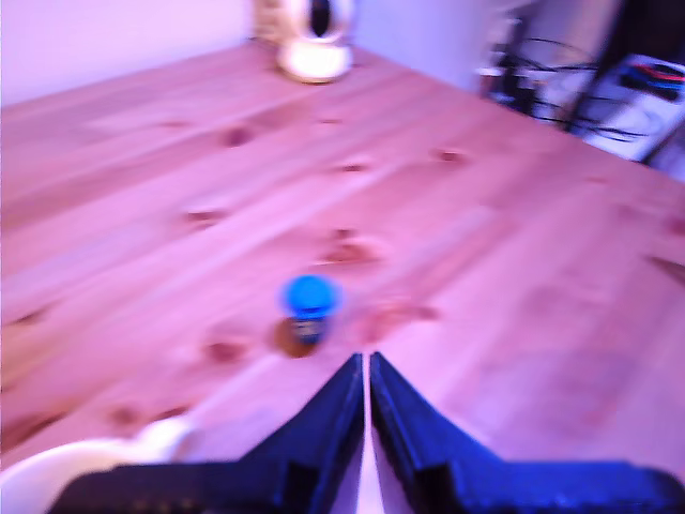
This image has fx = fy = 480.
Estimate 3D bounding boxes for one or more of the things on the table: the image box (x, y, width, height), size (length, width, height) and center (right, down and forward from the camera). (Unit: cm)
1. blue cap bottle: [284, 275, 53, 70]; [3.3, 2.9, 4.2]; [-2.2, 4.0, 32.7] cm

